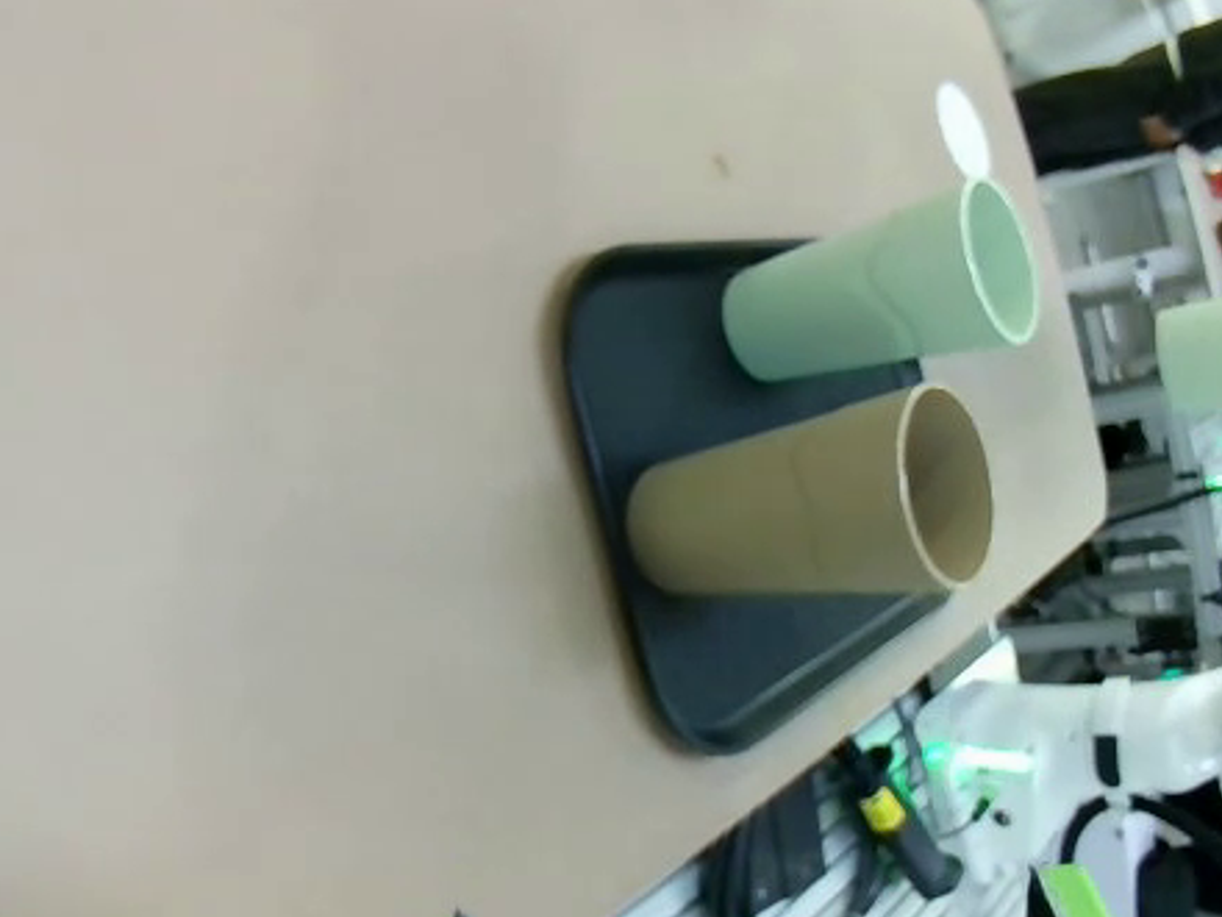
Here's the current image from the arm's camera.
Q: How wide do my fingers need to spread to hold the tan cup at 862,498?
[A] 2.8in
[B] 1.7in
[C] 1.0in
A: [A] 2.8in
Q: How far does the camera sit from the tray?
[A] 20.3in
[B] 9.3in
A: [A] 20.3in
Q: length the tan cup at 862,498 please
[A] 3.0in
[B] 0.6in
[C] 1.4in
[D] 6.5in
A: [D] 6.5in
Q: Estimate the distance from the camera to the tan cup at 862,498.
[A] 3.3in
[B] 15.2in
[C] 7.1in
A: [B] 15.2in
